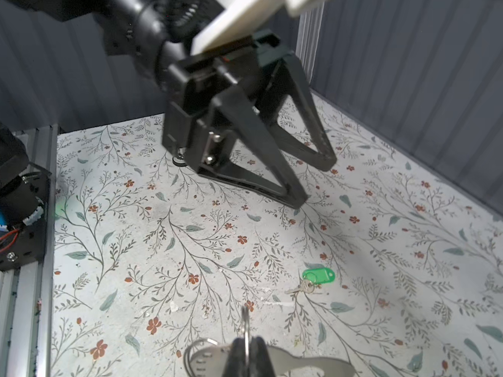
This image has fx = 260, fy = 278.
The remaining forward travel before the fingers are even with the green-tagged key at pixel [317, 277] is 8.9 inches.
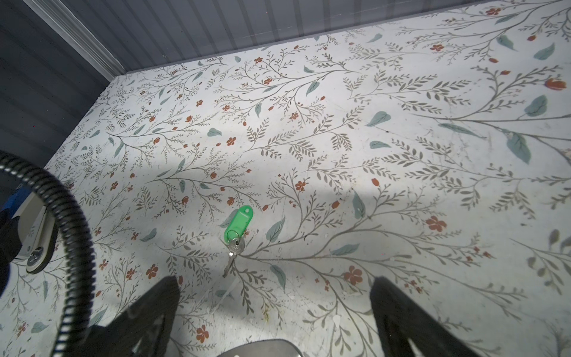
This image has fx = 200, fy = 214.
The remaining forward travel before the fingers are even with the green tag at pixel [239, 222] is 5.4 inches.
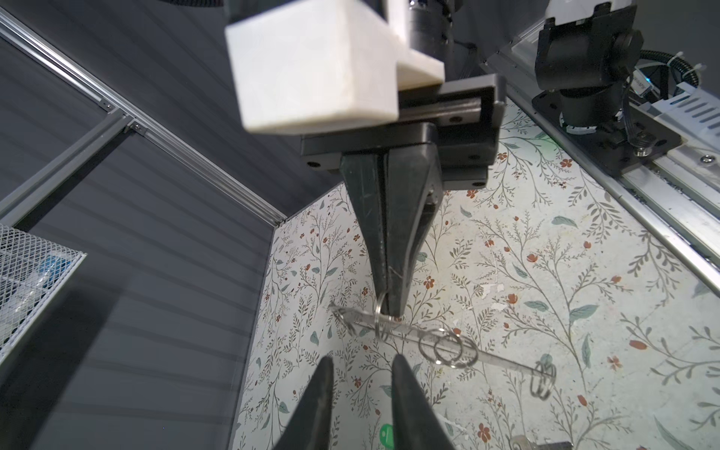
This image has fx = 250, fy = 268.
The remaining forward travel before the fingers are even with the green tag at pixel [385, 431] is 4.8 inches.
